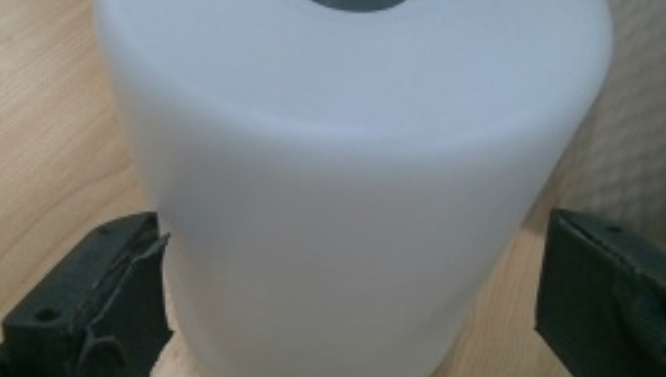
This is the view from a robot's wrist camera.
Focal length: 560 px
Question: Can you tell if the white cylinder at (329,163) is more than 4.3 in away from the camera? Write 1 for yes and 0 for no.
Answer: 0

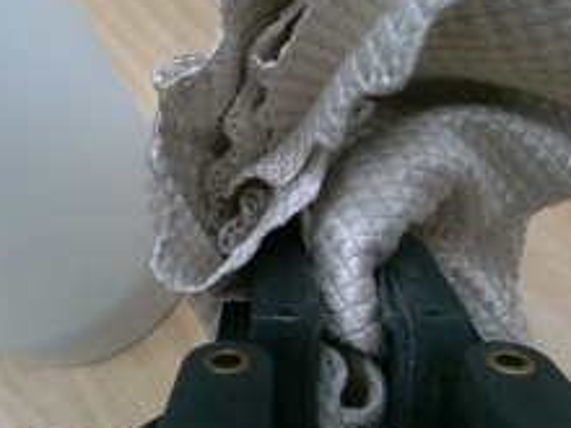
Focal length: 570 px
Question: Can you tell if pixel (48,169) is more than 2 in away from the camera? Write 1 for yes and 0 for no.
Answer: 1

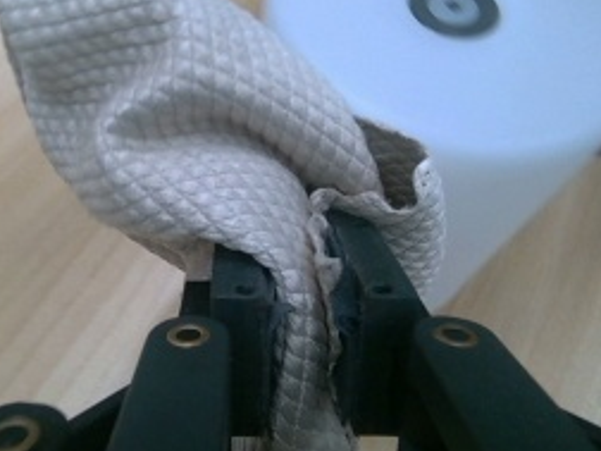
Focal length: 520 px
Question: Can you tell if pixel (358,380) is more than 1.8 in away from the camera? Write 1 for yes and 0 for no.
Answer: 1

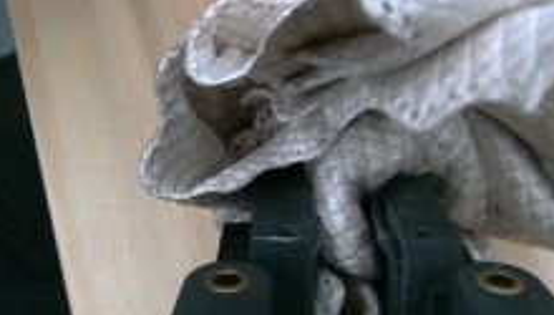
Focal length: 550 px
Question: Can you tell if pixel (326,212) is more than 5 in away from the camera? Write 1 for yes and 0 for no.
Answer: 0

